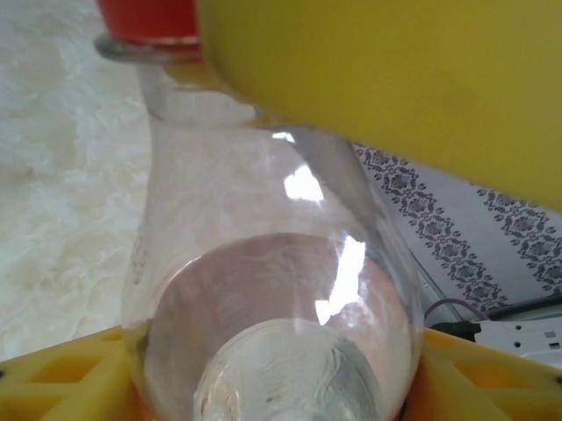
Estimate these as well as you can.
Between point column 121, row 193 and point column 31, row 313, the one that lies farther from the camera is point column 121, row 193.
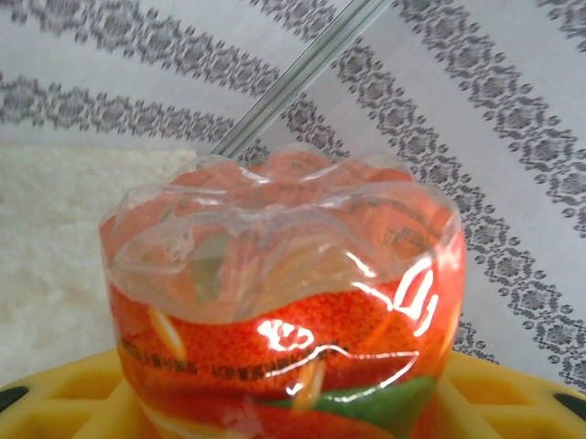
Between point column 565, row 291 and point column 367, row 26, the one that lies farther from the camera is point column 367, row 26.
